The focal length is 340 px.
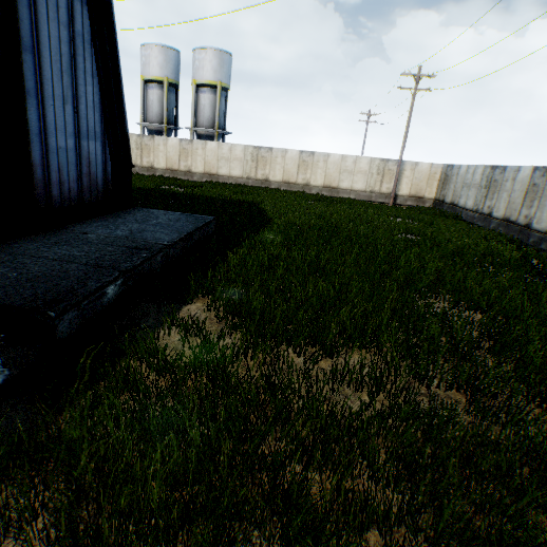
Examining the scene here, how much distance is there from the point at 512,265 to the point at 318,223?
7.15 meters

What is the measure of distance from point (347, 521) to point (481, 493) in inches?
56.0

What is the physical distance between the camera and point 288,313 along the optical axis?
632 centimetres

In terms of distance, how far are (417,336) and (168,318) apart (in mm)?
4327

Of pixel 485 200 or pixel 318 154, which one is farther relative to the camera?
pixel 318 154

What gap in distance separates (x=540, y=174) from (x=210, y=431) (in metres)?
19.9

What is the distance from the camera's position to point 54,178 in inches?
334

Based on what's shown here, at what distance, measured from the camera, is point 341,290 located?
7316 mm

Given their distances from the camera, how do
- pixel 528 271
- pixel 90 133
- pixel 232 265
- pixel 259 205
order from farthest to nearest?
pixel 259 205
pixel 528 271
pixel 90 133
pixel 232 265

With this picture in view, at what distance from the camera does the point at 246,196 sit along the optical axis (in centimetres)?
2241

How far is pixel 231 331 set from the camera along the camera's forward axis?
5.93 m

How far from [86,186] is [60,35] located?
3.83 meters

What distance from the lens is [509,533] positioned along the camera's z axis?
3.02 metres

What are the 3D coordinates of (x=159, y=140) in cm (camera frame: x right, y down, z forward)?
(-1054, -1229, 3015)

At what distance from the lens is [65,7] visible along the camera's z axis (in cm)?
793

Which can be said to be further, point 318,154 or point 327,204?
point 318,154

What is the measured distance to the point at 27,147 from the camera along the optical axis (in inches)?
287

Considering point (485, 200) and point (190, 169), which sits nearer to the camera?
point (485, 200)

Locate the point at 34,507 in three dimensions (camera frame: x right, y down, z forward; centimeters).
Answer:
(-187, 181, 260)

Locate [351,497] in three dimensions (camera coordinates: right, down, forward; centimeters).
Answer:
(68, 199, 314)

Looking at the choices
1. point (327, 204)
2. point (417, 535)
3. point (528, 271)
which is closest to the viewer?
point (417, 535)

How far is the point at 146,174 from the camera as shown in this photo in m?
31.2

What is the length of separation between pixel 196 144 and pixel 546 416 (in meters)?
30.7
